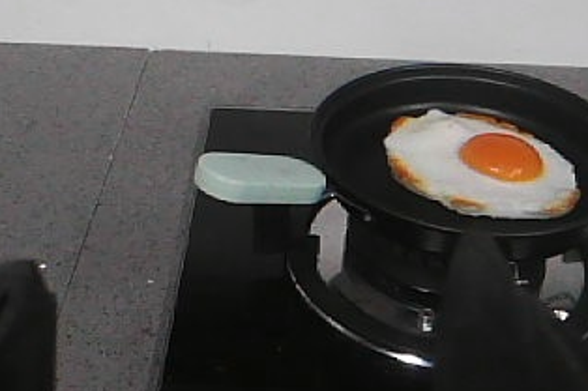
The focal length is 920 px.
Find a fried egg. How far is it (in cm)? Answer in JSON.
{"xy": [467, 161], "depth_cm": 47.8}
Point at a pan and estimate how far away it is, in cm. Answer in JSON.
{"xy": [351, 124], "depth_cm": 51.6}
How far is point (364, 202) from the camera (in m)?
0.43
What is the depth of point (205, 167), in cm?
39.7
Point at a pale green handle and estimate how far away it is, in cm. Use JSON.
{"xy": [225, 176], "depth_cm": 39.3}
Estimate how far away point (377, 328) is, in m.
0.46
